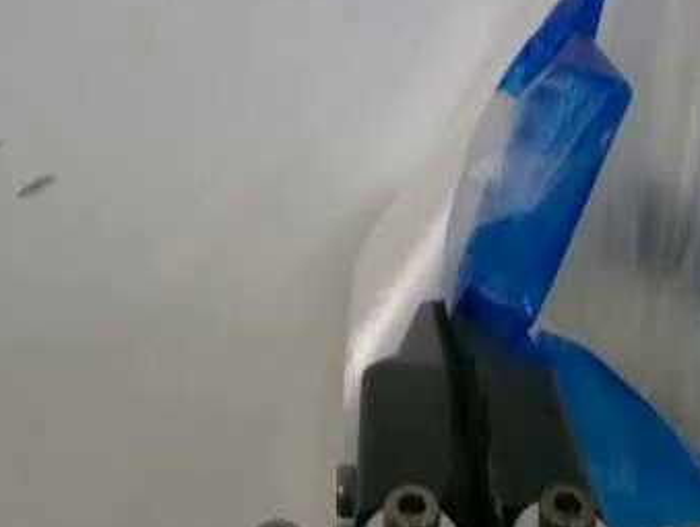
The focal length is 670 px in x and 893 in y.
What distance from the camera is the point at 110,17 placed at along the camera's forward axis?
22.6cm

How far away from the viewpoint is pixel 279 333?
273 millimetres

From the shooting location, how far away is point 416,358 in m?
0.125

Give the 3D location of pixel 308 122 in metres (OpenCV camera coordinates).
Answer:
(-0.015, -0.038, 0.253)

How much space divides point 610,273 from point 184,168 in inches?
6.85

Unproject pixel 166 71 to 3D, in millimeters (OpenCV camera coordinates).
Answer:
(-62, -48, 235)

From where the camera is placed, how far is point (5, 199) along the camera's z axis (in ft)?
0.765

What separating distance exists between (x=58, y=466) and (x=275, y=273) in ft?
0.335

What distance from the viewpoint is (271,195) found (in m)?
0.257

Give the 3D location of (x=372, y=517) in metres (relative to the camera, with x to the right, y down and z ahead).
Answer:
(0.003, 0.027, 0.093)

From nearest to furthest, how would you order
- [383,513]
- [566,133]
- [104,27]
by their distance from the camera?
[383,513] < [566,133] < [104,27]

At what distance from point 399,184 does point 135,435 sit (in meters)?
0.129

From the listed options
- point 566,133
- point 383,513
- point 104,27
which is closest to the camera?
point 383,513

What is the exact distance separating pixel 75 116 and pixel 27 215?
0.031 metres

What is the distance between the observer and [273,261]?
264 millimetres

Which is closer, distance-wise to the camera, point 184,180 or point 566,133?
point 566,133

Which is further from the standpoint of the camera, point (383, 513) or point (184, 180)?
point (184, 180)

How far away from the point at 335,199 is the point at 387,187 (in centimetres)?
2.1

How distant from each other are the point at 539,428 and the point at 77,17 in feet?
0.605

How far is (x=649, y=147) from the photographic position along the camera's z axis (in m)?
0.270

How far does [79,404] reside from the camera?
0.852 feet

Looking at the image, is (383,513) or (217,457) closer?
(383,513)

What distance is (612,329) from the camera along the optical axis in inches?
11.16
